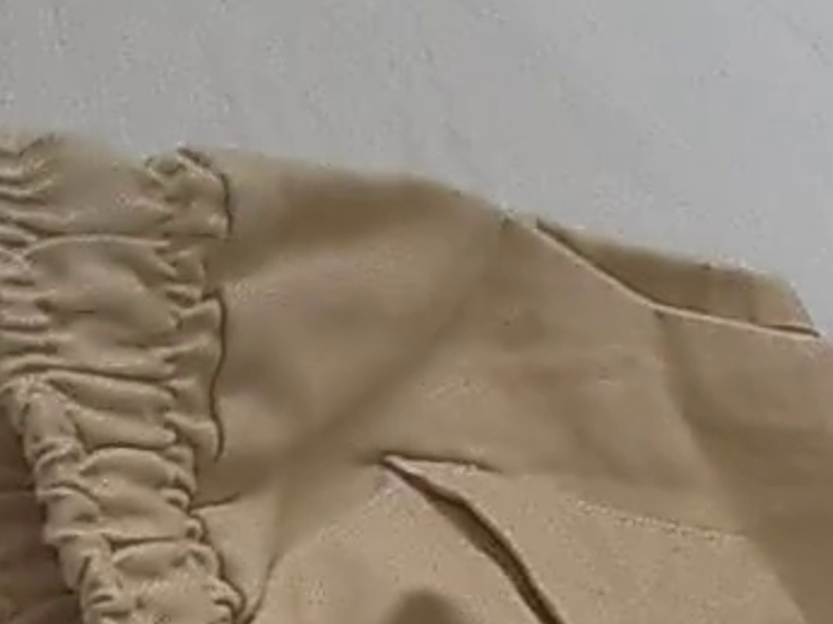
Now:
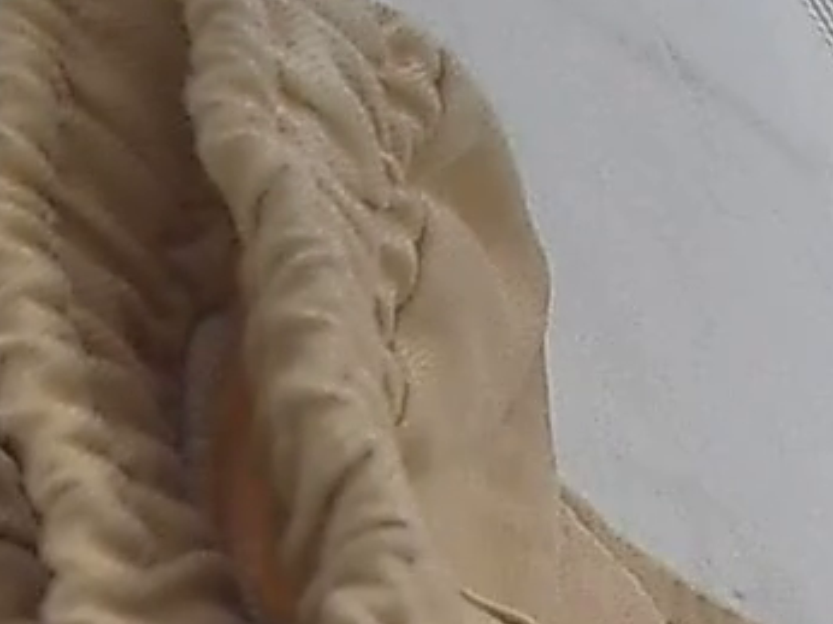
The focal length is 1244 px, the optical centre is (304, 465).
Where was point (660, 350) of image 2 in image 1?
[645, 127]
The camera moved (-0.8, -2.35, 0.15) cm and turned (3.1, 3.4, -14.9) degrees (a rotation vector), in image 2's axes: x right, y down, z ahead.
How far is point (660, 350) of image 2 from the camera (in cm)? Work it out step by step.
In image 1: (645, 127)
Lens distortion: too large to triangulate
Depth ≈ 42.3 cm
